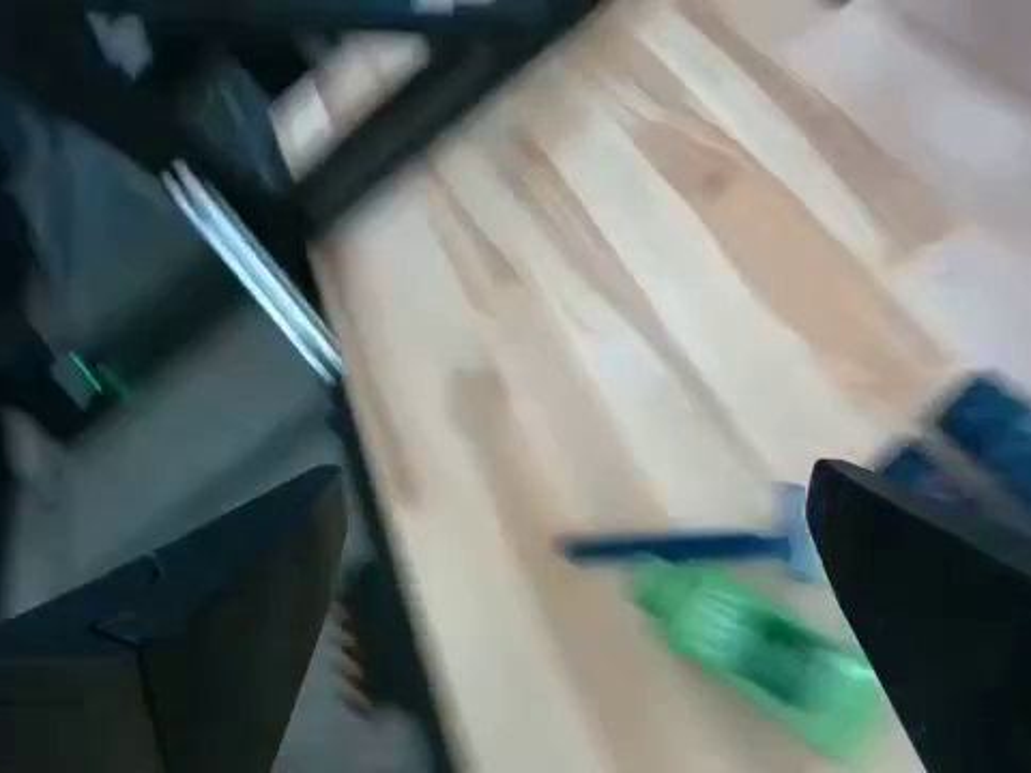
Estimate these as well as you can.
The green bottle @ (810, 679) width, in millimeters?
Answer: It's about 33 millimeters across.
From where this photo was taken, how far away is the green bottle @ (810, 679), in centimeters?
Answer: It's about 24.0 centimeters away.
